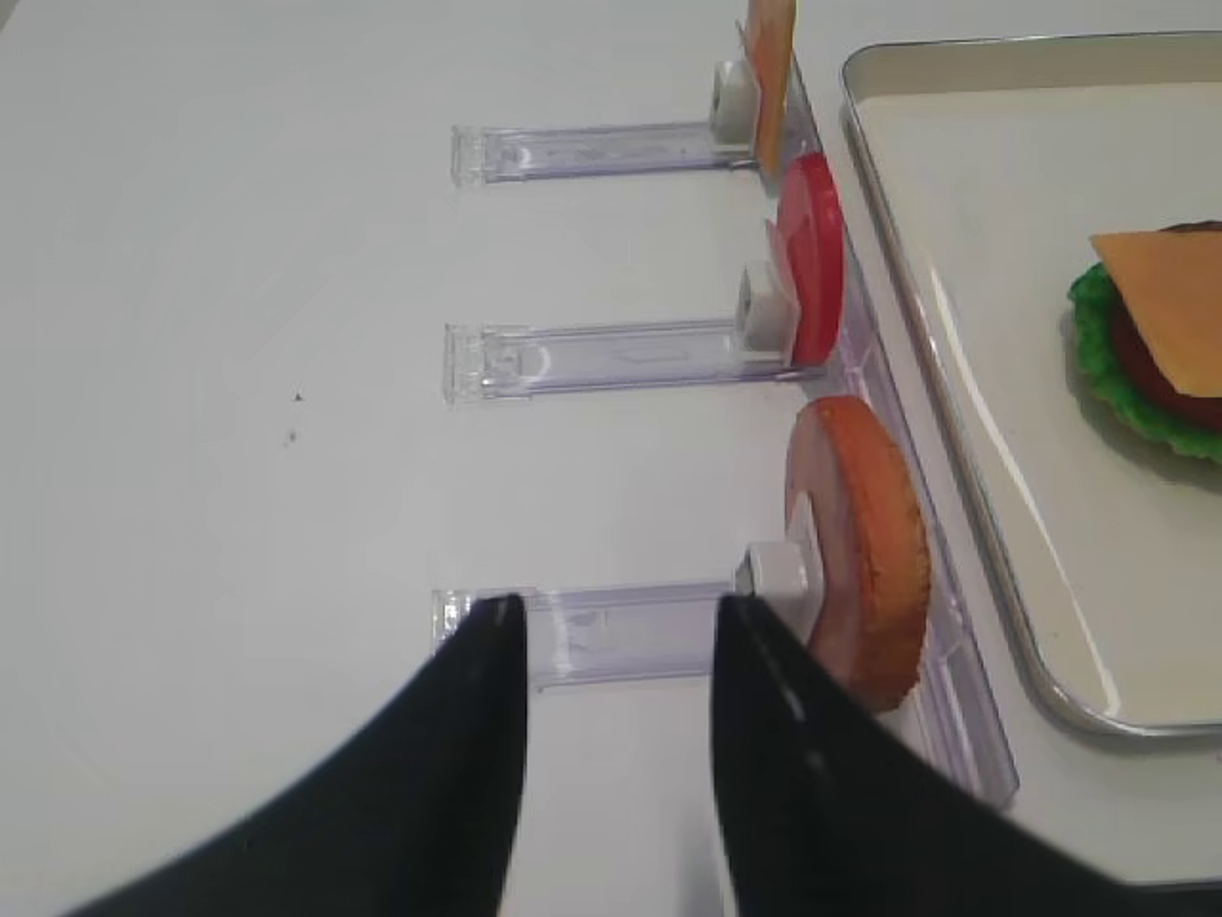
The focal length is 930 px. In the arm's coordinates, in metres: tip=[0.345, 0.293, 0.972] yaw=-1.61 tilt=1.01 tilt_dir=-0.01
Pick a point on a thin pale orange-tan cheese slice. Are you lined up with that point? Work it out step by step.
Thin pale orange-tan cheese slice: at (1165, 272)
Where the gripper would land if it went straight down: (647, 906)
Offset right in the picture ~ 0.207 m
Offset up in the picture ~ 0.206 m
Picture right, in the arm's axes = (cos(yaw), sin(yaw)) = (cos(-1.61), sin(-1.61)) = (-0.039, -0.999)
Picture up, in the arm's axes = (-sin(yaw), cos(yaw)) = (0.999, -0.039)
Move = offset right * picture right + offset up * picture up = 0.207 * (-0.039, -0.999) + 0.206 * (0.999, -0.039) = (0.198, -0.215) m
Goal = tip + move = (0.345, 0.293) + (0.198, -0.215) = (0.543, 0.078) m
Distance to move = sqrt(0.198**2 + (-0.215)**2) = 0.292 m
Lined up (within 0.02 m)? 0.292 >= 0.02, so no
